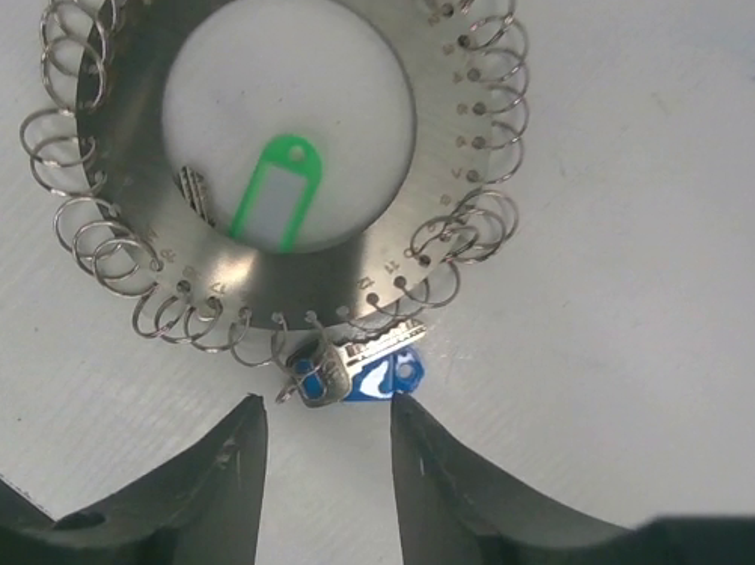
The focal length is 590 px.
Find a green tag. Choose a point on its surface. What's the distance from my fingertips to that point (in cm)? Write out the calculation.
Where the fingertips would meet: pixel (327, 407), depth ~ 14.9 cm
Green tag: pixel (275, 190), depth ~ 20.4 cm
Ahead = object depth - fingertip depth = 20.4 - 14.9 = 5.5 cm
Right of the fingertips ~ -1.9 cm
Down from the fingertips ~ -6.9 cm
Total distance = sqrt(ahead**2 + right**2 + down**2) = sqrt(5.5**2 + (-1.9)**2 + (-6.9)**2) = 9.0 cm
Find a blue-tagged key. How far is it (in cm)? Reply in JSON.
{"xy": [362, 366], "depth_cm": 21.8}
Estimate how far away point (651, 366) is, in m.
0.231
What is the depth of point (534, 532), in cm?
6.7
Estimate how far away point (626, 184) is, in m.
0.216
